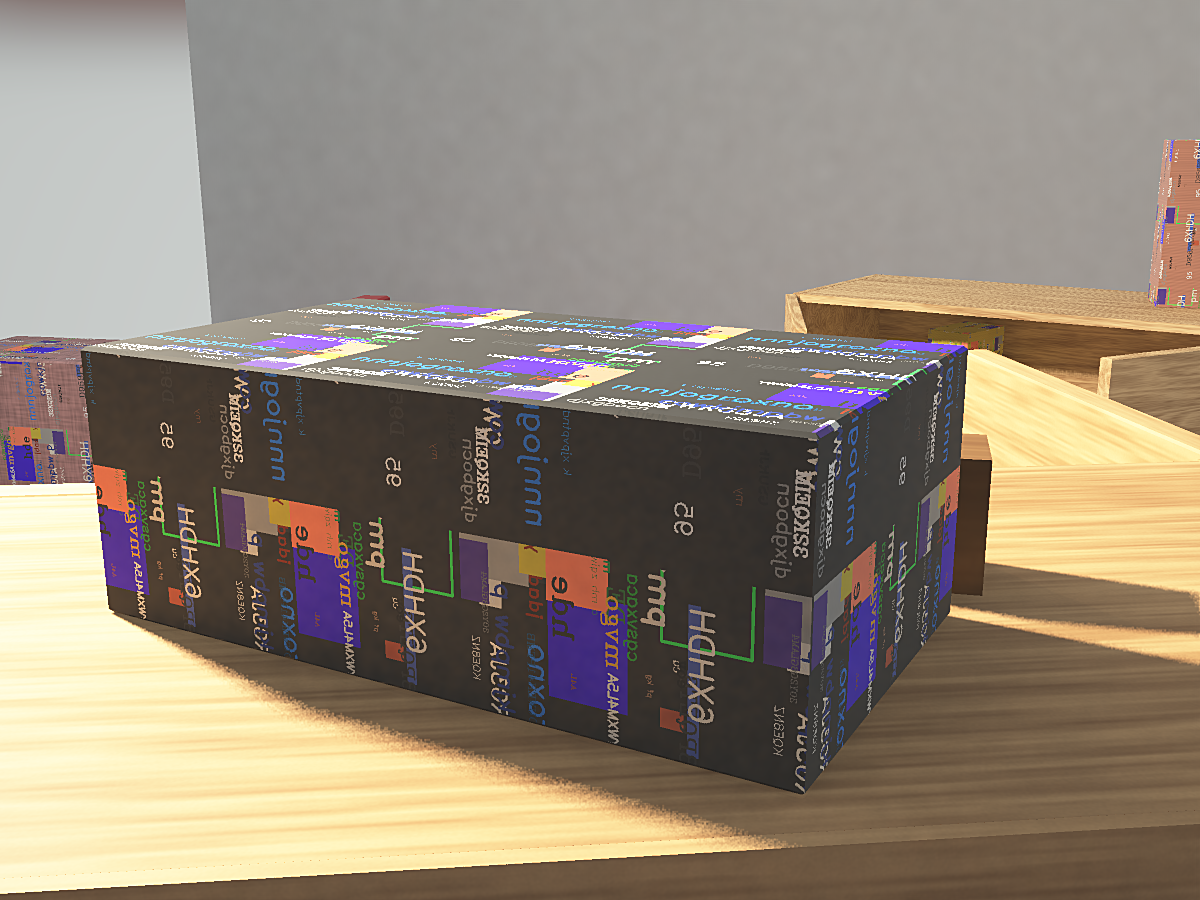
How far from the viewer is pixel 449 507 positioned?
0.761ft

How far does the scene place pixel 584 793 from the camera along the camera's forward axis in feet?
0.688

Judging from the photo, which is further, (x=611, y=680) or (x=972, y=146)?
(x=972, y=146)

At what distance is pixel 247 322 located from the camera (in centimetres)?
30.7

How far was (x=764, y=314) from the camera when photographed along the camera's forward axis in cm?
421.7

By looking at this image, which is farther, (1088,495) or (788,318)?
(788,318)

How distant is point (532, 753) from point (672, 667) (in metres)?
0.031

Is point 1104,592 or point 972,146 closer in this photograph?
point 1104,592

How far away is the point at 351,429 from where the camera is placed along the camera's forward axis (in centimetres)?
24.0

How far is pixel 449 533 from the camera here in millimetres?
233

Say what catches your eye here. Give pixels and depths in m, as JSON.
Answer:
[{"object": "box", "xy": [545, 513], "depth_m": 0.221}]

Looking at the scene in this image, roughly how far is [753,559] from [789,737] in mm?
31

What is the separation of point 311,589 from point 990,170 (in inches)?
146.79

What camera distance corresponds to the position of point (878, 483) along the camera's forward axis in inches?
8.79

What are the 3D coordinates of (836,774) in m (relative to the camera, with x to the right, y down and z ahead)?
(0.041, 0.056, 0.215)

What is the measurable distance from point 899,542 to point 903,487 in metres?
0.011

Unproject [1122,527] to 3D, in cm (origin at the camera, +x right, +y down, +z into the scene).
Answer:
(14.4, 2.1, 34.7)

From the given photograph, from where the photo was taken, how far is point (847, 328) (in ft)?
5.990
